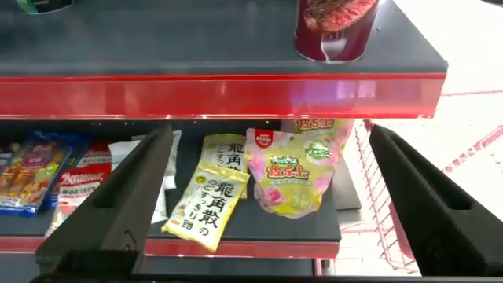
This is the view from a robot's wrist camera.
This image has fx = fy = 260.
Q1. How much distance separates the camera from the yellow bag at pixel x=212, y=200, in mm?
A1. About 583 mm.

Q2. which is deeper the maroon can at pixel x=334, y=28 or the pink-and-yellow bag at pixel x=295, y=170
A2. The pink-and-yellow bag.

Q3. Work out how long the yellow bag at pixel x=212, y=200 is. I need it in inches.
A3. About 7.2 in.

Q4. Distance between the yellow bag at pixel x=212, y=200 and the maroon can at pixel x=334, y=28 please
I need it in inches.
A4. About 18.3 in.

